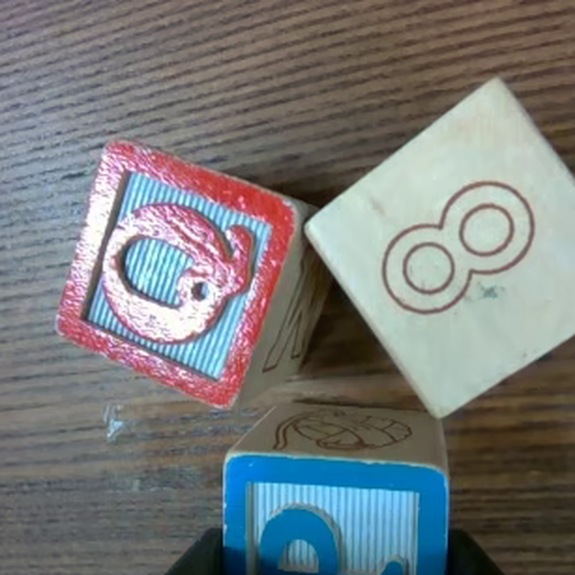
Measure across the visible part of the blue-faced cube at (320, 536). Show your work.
True size ≈ 2.9 cm
Edge pixels: (225, 532), (447, 543)
Size in the image = √((447 − 225)² + (543 − 532)²) = 222 px
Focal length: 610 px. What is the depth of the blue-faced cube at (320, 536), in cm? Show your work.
Distance from the camera = focal length × true size / size in the image = 610 × 2.9 / 222 = 8.0 cm
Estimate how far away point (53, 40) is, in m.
0.115
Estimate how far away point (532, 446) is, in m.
0.102
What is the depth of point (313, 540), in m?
0.078
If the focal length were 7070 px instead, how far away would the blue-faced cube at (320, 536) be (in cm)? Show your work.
Distance from the camera = focal length × true size / size in the image = 7070 × 2.9 / 222 = 92.4 cm
